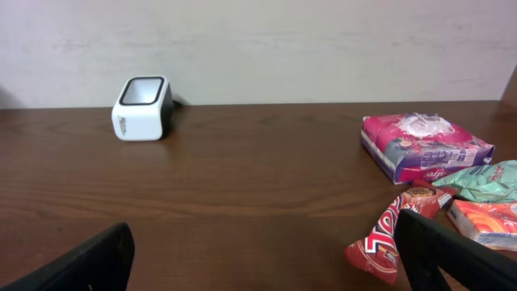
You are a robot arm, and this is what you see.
Left or right: where is the red candy bar near (372, 253) relative to the jaws? right
How far must I push the gripper forward so the fingertips line up with the teal packet near (485, 183)? (Unit: cm) 18.6 cm
To grab the teal packet near (485, 183), do I steer left or right? right
Is the pink tissue pack near (421, 148) right of the gripper or left of it? right
